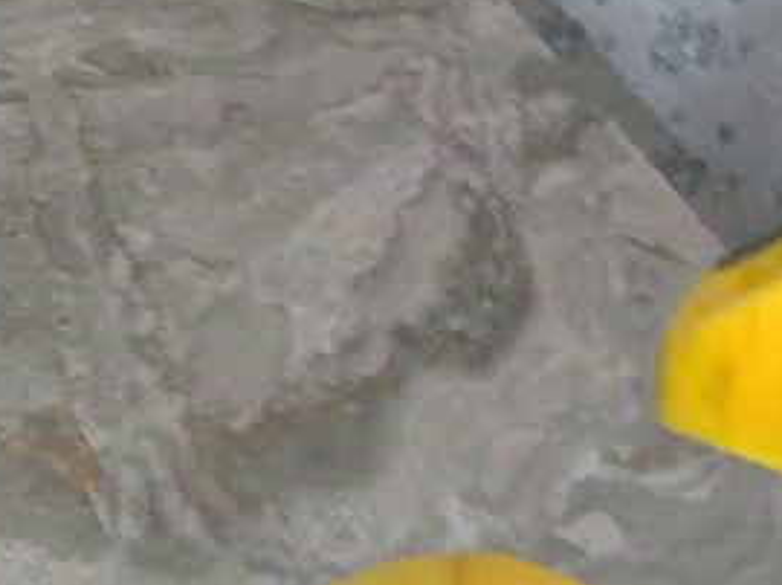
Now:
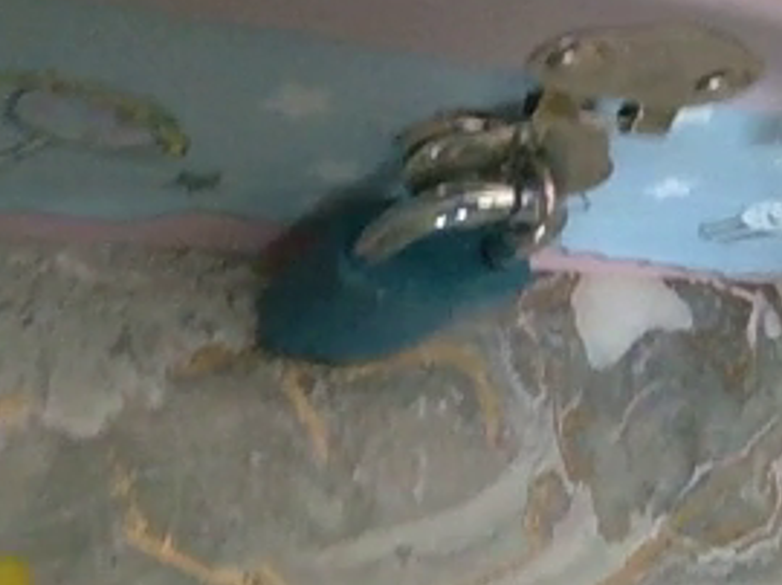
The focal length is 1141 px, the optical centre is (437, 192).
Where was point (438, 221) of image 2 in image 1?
out of view
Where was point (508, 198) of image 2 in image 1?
out of view
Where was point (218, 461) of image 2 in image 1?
out of view
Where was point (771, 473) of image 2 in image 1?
out of view
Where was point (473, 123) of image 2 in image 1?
out of view
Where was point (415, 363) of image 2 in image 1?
out of view
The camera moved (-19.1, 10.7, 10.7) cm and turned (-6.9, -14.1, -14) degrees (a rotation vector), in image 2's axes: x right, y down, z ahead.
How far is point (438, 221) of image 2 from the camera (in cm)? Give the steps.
In image 1: out of view, so can't triangulate
Depth ≈ 11.3 cm
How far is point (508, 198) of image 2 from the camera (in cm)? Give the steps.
In image 1: out of view, so can't triangulate
Depth ≈ 11.3 cm
